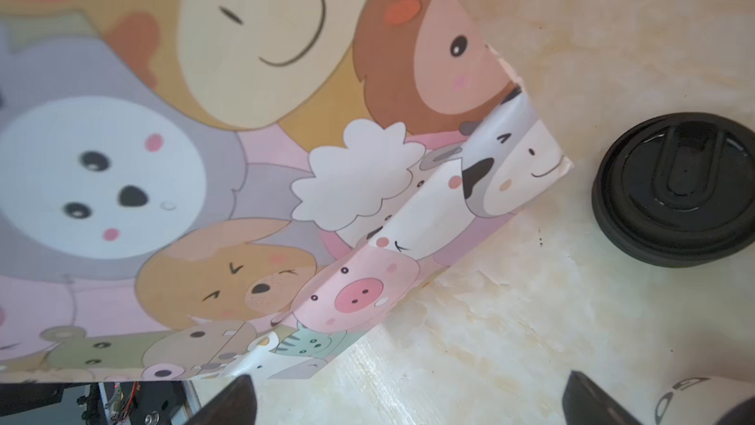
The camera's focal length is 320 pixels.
Question: wrist view, how much up or down to line the jaws with the black lid at 688,188 in millimeters?
Answer: 15 millimetres up

Question: Approach-axis distance from fingertips to the black lid at 688,188, please. [millimeters]
Answer: about 104 millimetres

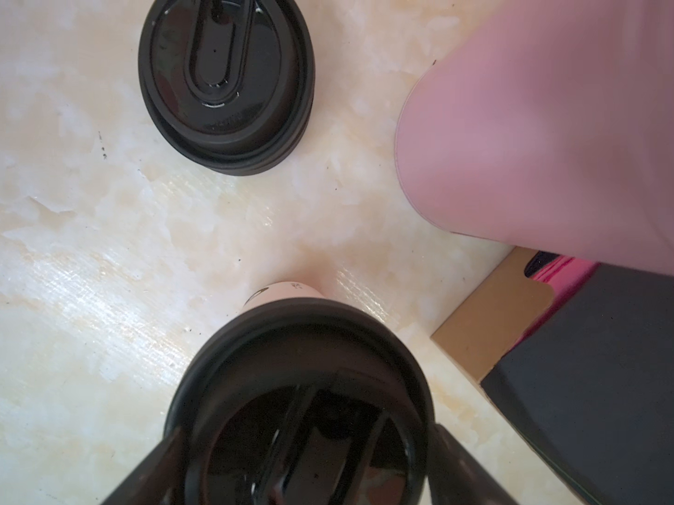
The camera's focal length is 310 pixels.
Question: wrist view, how much up or down to line the jaws with the black lid at 225,54 in millimeters?
Answer: 103 millimetres up

Question: Approach-axis distance from fingertips to the black lid at 225,54, please. [millimeters]
Answer: about 104 millimetres

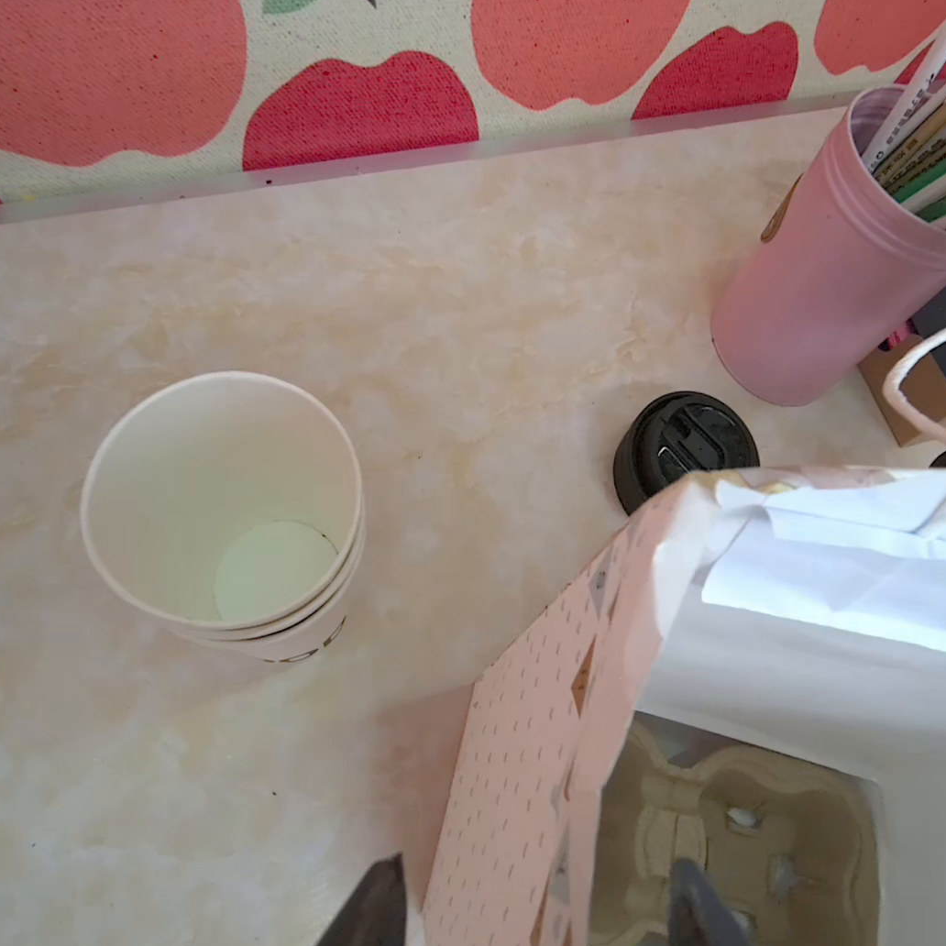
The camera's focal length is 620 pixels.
Question: Approach-axis distance from fingertips to the cup at 221,514, please. [millimeters]
Answer: about 198 millimetres

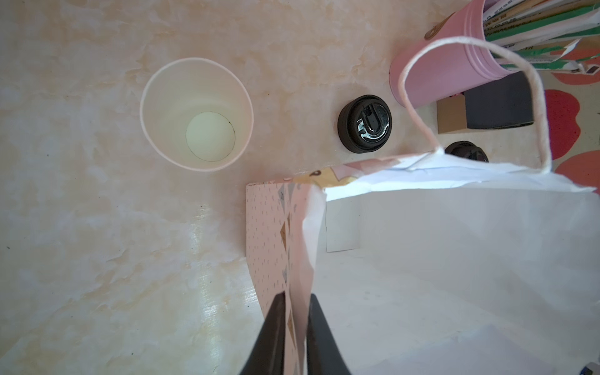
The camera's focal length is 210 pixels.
Question: Approach-axis distance from fingertips to the lid at 365,117, please. [millimeters]
Answer: about 288 millimetres

